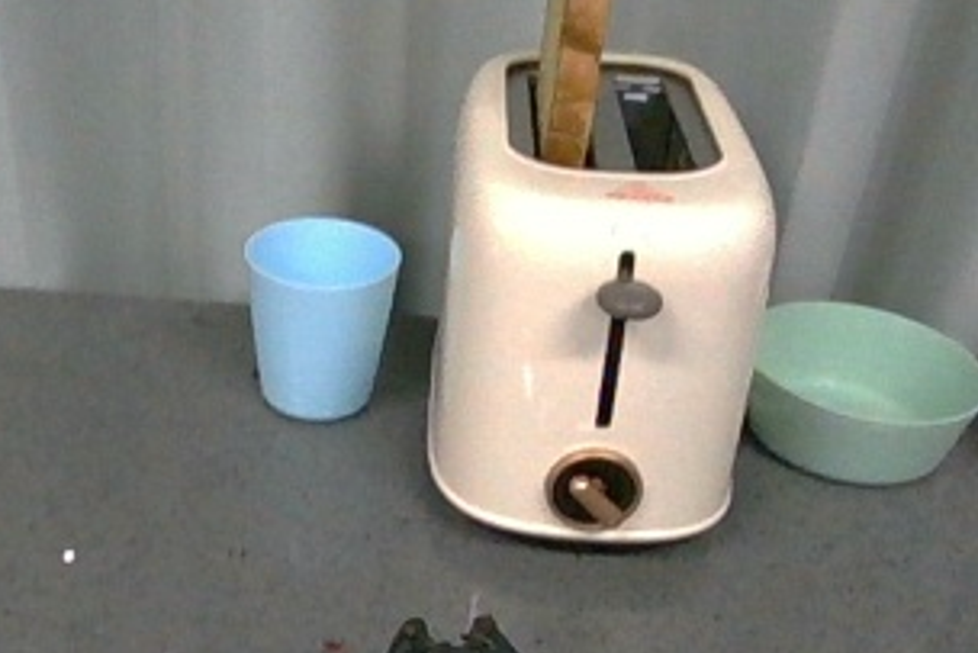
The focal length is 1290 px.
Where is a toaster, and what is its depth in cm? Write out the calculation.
Pixel: (606, 281)
Endpoints: (448, 281), (762, 314)
Span in the image = √((762 − 448)² + (314 − 281)²) = 316 px
True span ≈ 12.5 cm
Depth = focal length × true span / span in the image = 1290 × 12.5 / 316 = 51.0 cm
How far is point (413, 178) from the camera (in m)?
0.736
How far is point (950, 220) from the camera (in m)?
0.696
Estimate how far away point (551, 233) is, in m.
0.492
